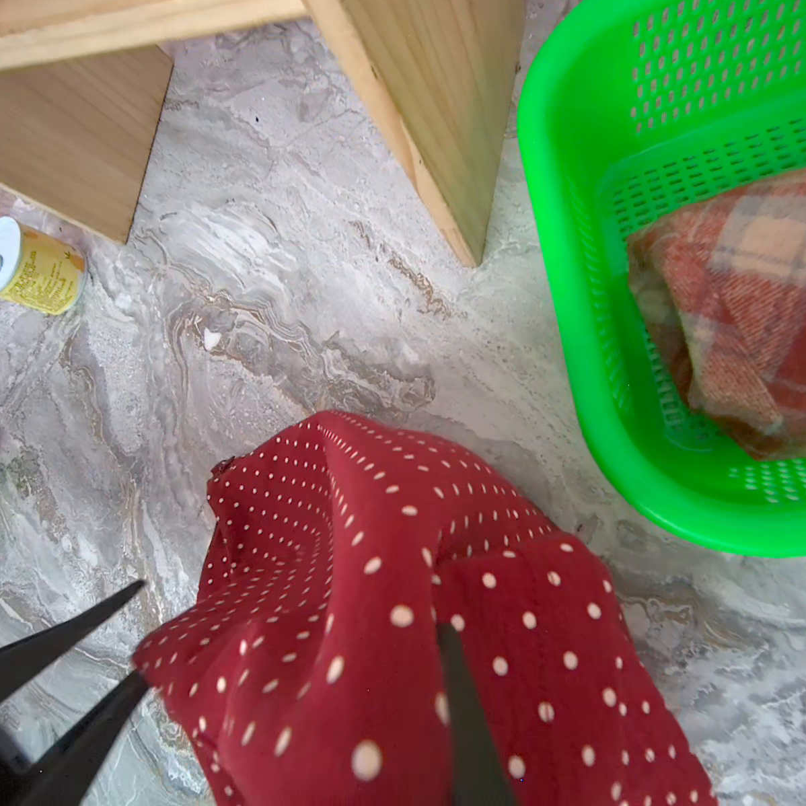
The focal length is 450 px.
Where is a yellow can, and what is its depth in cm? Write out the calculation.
Position in the image: (31, 269)
Edges: (18, 303), (41, 232)
Apparent size = √((41 - 18)² + (303 - 232)²) = 75 px
Actual size ≈ 7.0 cm
Depth = focal length · actual size / apparent size = 450 · 7.0 / 75 = 42.0 cm
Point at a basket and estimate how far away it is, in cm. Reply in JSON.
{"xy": [685, 97], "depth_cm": 27.8}
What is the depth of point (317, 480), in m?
0.26
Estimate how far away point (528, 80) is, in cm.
24.8
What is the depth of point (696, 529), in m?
0.18
